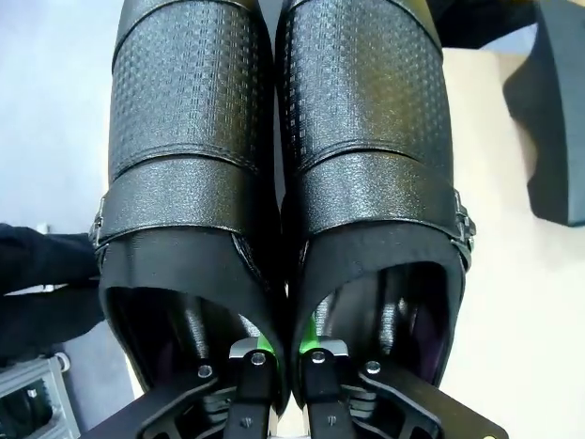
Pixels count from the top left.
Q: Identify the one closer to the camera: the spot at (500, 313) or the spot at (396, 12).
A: spot at (396, 12)
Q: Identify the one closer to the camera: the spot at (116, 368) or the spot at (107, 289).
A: spot at (107, 289)
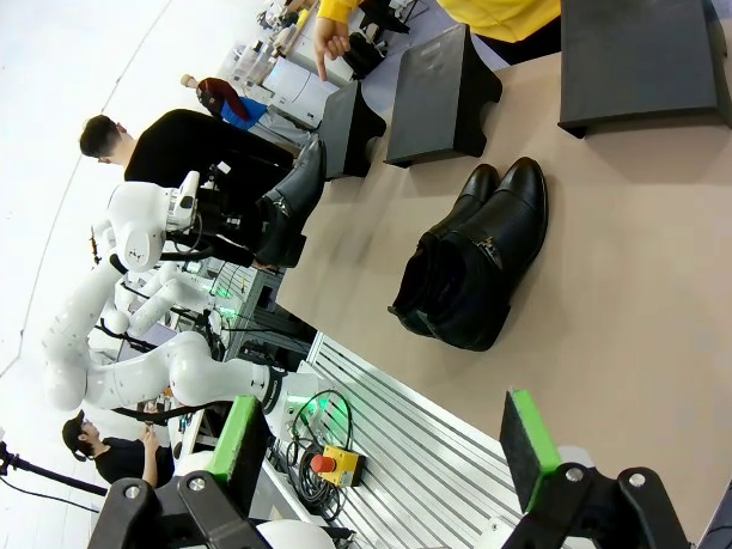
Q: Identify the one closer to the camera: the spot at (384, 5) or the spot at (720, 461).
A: spot at (720, 461)
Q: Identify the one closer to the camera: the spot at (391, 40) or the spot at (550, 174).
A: spot at (550, 174)
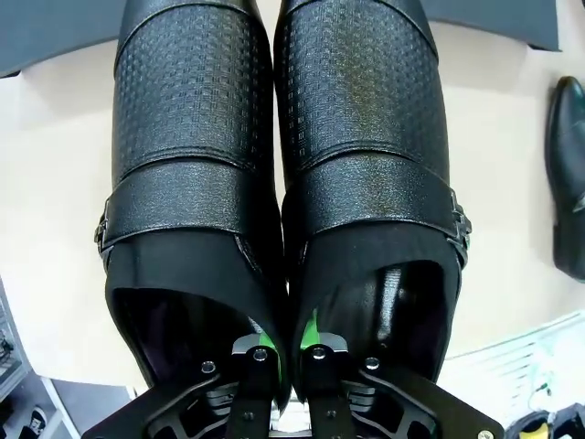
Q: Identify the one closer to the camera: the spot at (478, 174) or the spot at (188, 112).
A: spot at (188, 112)
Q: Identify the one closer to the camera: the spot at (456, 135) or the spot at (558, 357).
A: spot at (456, 135)
